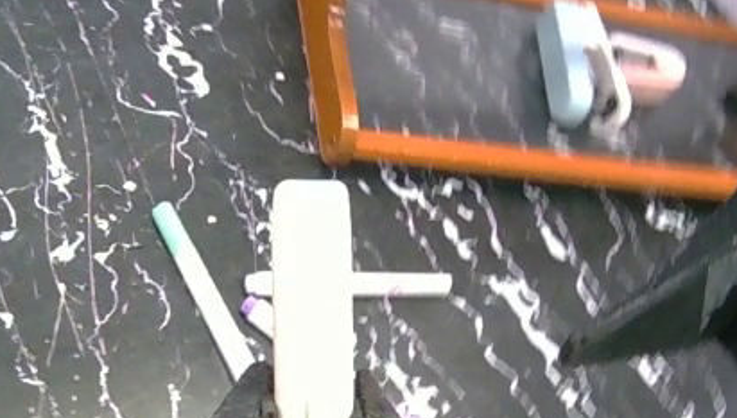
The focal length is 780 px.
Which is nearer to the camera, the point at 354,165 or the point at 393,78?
the point at 354,165

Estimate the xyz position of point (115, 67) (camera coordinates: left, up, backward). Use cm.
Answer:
(15.3, 8.5, -47.2)

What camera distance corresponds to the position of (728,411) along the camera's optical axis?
0.49 metres

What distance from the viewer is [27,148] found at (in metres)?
0.42

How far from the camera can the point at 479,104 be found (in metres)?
0.56

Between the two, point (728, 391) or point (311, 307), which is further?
point (728, 391)

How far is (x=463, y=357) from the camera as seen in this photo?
0.44 meters

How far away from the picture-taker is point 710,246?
26.2 centimetres

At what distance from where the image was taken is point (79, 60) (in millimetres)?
466

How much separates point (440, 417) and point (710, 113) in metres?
0.38

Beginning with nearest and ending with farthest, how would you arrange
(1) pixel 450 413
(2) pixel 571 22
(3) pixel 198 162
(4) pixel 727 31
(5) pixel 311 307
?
(5) pixel 311 307, (1) pixel 450 413, (3) pixel 198 162, (2) pixel 571 22, (4) pixel 727 31

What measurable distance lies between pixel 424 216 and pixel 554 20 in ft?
0.64

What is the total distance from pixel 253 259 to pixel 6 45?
0.19 m

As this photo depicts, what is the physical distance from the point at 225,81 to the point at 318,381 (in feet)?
1.33

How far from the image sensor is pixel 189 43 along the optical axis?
0.50 meters

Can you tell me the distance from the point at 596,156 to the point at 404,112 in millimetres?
136

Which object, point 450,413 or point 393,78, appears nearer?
point 450,413

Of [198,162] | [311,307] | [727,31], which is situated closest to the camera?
[311,307]

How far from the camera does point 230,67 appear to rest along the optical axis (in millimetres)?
505

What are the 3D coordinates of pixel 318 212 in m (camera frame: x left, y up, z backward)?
(0.008, -0.001, -0.120)

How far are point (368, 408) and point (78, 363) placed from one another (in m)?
0.29

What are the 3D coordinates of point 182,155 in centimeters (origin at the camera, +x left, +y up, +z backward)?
(10.9, 3.1, -45.3)

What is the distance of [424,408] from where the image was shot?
0.41m
